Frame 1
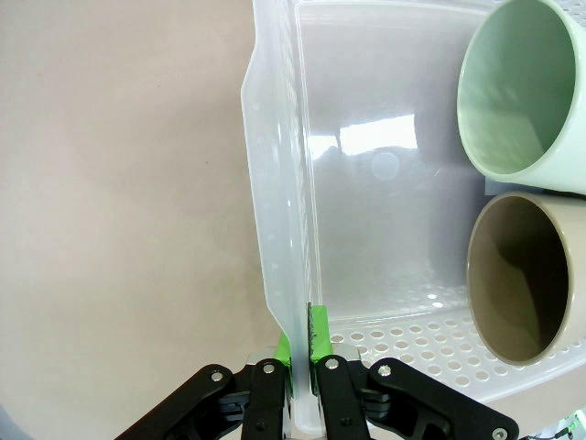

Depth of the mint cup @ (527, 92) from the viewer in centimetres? About 13.7 cm
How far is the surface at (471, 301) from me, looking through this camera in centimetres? About 16.4 cm
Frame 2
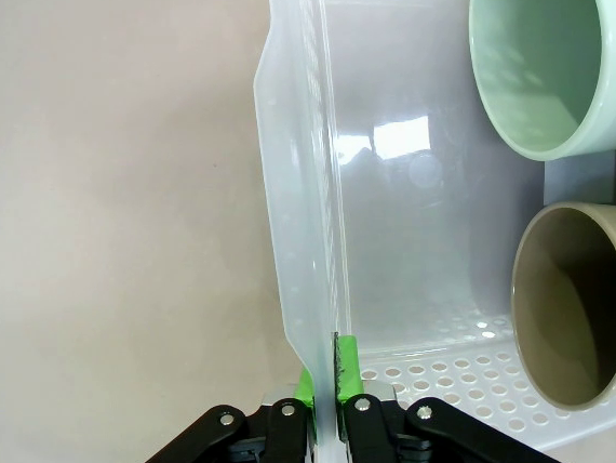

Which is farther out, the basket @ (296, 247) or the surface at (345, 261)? The surface at (345, 261)
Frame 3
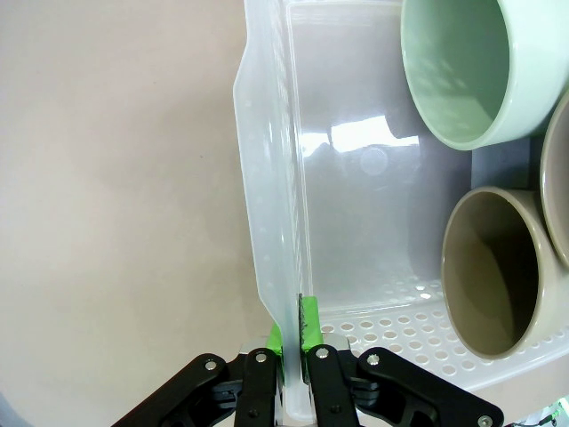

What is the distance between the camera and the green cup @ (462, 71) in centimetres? About 13.8 cm
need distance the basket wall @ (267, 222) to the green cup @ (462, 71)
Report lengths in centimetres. About 13.1 cm
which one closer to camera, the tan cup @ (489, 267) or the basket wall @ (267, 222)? The basket wall
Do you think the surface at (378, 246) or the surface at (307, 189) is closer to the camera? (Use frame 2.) The surface at (307, 189)
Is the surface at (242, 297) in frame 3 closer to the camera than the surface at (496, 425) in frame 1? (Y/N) N
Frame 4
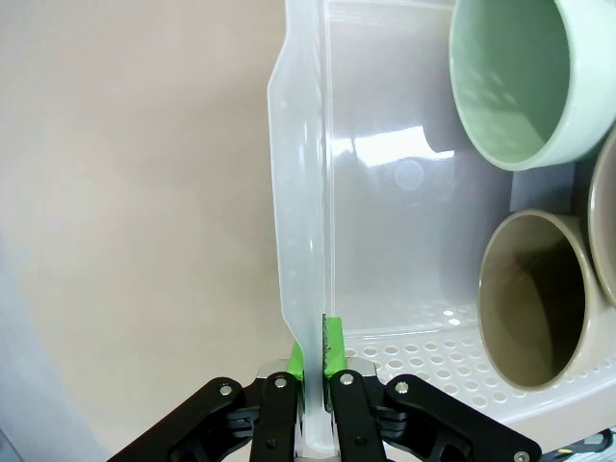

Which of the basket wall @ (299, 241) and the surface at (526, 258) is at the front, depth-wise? The basket wall @ (299, 241)
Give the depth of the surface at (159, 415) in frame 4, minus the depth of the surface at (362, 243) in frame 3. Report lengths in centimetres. 8.0 cm
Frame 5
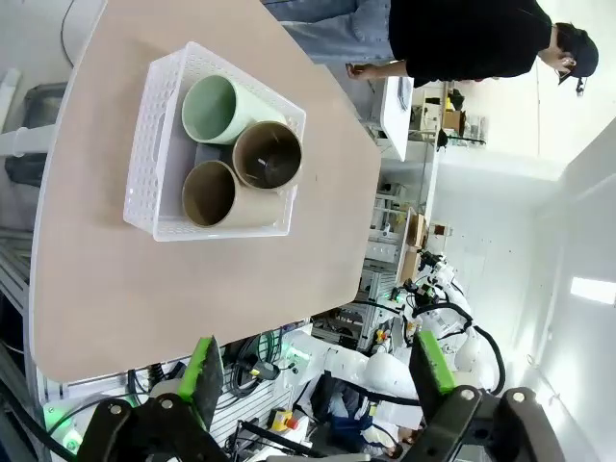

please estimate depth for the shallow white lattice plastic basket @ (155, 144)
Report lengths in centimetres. About 35.0 cm
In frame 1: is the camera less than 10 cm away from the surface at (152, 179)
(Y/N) N
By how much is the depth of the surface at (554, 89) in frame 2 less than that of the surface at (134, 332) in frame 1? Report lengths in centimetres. 7.1 cm
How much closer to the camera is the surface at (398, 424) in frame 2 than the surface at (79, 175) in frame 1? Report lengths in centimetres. 8.7 cm
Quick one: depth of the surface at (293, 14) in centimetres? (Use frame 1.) About 14.9 cm
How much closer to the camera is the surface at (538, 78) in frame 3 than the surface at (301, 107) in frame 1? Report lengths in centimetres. 8.5 cm
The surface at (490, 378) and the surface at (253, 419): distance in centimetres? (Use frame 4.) About 12.3 cm
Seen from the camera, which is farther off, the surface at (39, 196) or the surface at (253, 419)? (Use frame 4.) The surface at (39, 196)
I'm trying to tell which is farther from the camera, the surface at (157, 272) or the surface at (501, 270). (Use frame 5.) The surface at (501, 270)
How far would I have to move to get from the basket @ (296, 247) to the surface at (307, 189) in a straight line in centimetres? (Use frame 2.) About 1.4 cm
